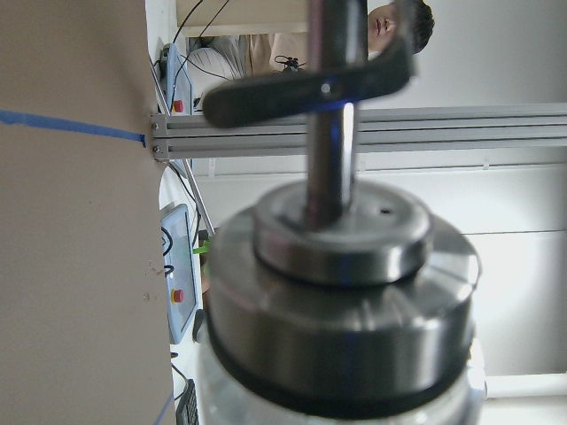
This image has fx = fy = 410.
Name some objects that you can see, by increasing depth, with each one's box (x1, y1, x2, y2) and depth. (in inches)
1. blue tape strip: [0, 110, 146, 148], 11.5 in
2. aluminum profile beam: [151, 103, 567, 161], 22.5 in

